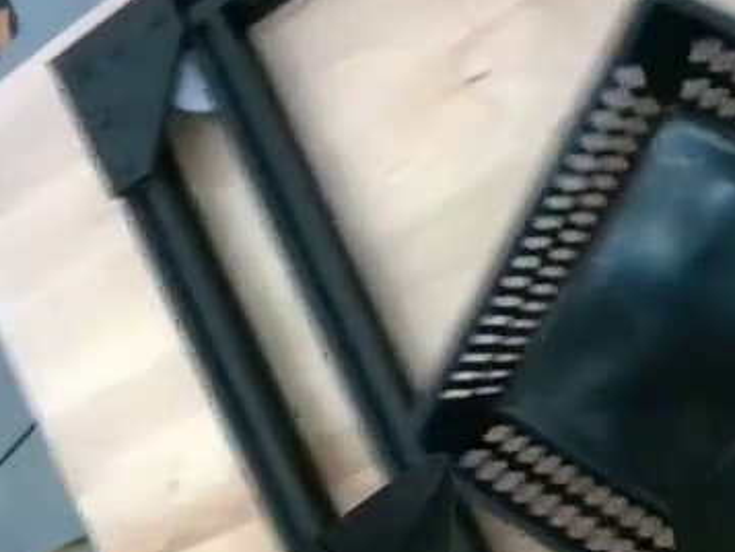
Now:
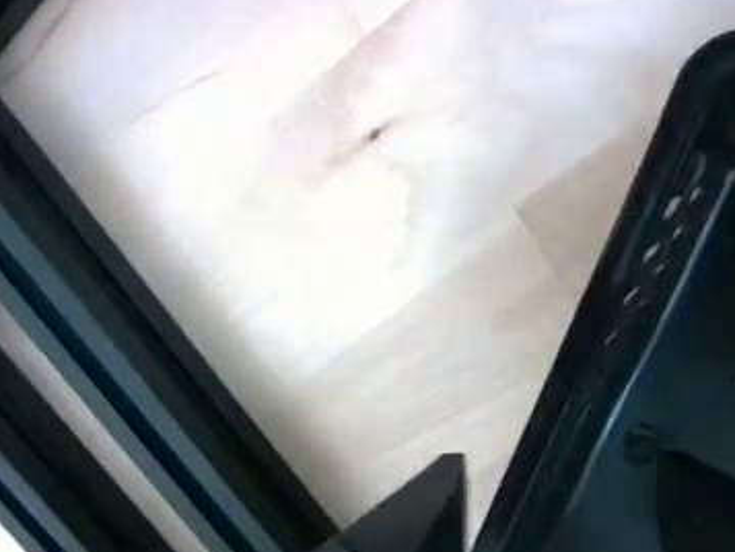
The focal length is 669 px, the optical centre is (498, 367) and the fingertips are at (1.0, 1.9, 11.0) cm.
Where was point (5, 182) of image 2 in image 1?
[257, 82]
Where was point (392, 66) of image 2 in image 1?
[488, 43]
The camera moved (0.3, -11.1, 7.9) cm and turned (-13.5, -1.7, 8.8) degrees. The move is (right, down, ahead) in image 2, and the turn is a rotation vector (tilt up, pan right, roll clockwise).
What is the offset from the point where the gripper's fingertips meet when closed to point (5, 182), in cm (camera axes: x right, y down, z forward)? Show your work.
Match in image 1: (257, 82)
Lens distortion: small
Corrected for the turn = (257, 82) rotated by (13.5, 1.7, -8.8) degrees = (190, -77)
Disparity in y = -77 - 182 = -259 px
Pixels from centre = -77 - 367 = -444 px
Depth = (focal length * move down - pixels from centre * move ahead) / disparity = (669 * (-11.1) - (-444) * 7.9) / (-259) = (-7425.9 - (-3507.6)) / (-259) = -3918.3 / (-259) = 15.1 cm
Right of the camera ~ -11.3 cm
Down from the camera ~ -4.2 cm
Offset = (right, down, depth) - fingertips = (-11.3, -4.2, 15.1) - (1.0, 1.9, 11.0) = (-12.3, -6.1, 4.1) cm
Would the fingertips close on that exact spot? no
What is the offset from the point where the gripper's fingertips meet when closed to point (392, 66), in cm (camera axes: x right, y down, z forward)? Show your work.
Match in image 1: (488, 43)
Lens distortion: small
Corrected for the turn = (488, 43) rotated by (13.5, 1.7, -8.8) degrees = (437, -175)
Disparity in y = -175 - 66 = -241 px
Pixels from centre = -175 - 367 = -542 px
Depth = (focal length * move down - pixels from centre * move ahead) / disparity = (669 * (-11.1) - (-542) * 7.9) / (-241) = (-7425.9 - (-4281.8)) / (-241) = -3144.1 / (-241) = 13.0 cm
Right of the camera = (x - centre x) * depth / focal length = (392 - 498) * 13.0 / 669 = -2.1 cm
Down from the camera = (y - centre y) * depth / focal length = (66 - 367) * 13.0 / 669 = -5.8 cm
Offset = (right, down, depth) - fingertips = (-2.1, -5.8, 13.0) - (1.0, 1.9, 11.0) = (-3.1, -7.7, 2.0) cm
Would the fingertips close on that exact spot? no
